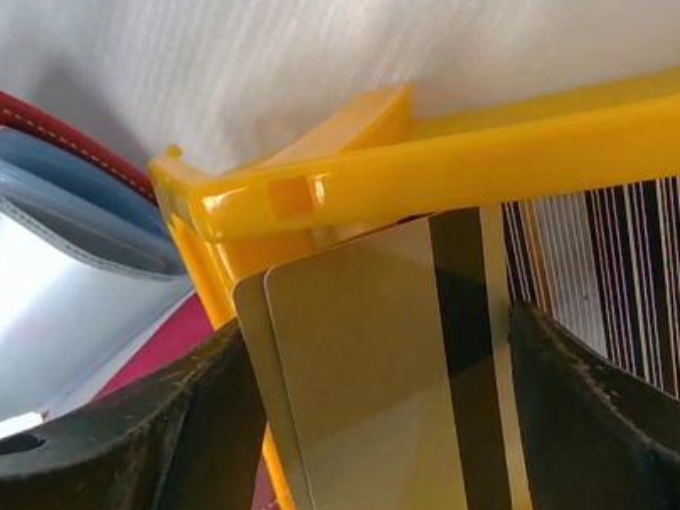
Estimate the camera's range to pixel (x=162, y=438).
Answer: 8 centimetres
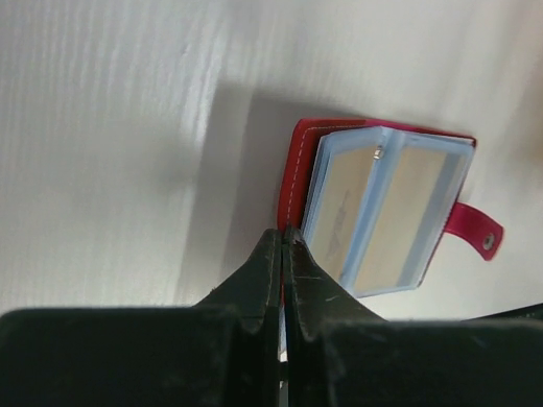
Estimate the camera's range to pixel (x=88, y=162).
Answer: 14 centimetres
